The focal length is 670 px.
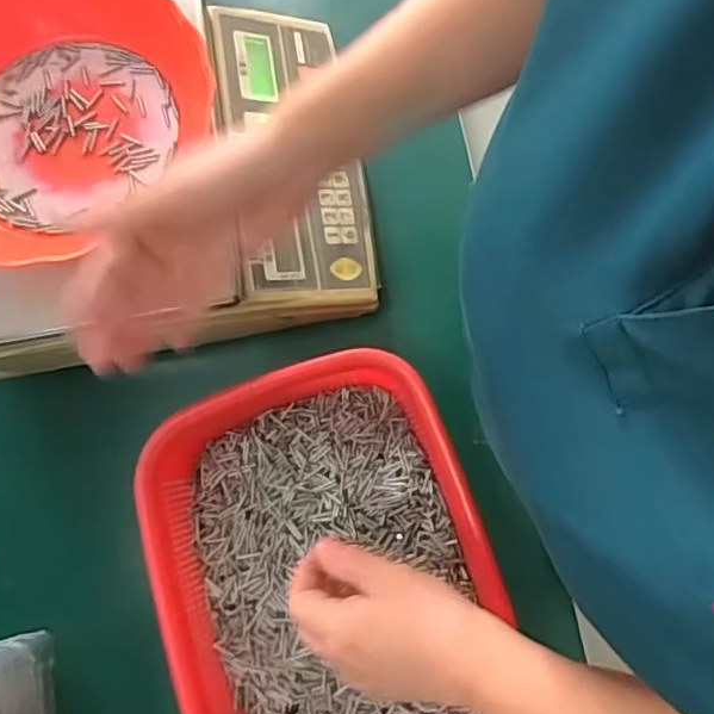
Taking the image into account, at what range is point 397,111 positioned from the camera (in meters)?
0.341

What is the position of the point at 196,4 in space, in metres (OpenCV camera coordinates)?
(-0.122, -0.269, 0.489)

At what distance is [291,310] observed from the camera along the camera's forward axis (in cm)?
49.5

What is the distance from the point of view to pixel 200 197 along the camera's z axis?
0.328 metres

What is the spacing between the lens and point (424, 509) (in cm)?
49.8

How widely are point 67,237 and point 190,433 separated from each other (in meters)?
0.155

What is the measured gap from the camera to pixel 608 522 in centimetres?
19.0

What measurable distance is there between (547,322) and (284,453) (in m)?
0.337

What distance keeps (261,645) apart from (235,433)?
142 mm

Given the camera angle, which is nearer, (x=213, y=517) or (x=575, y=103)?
(x=575, y=103)

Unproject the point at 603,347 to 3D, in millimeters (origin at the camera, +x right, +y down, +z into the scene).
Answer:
(72, -3, 189)

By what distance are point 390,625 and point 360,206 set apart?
302mm

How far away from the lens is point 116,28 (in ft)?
1.509

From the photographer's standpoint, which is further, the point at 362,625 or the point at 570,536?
the point at 362,625

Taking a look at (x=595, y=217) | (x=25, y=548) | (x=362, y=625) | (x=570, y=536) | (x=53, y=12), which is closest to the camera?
(x=595, y=217)

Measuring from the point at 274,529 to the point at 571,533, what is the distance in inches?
13.17

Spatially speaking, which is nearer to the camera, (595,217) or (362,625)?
(595,217)

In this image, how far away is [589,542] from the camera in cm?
19.6

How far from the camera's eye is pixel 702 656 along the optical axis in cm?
18.0

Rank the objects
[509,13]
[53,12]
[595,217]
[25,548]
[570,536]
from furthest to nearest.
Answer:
[25,548]
[53,12]
[509,13]
[570,536]
[595,217]

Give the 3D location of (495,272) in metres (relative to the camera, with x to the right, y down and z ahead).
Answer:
(0.046, -0.028, 0.215)

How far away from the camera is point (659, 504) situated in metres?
0.178
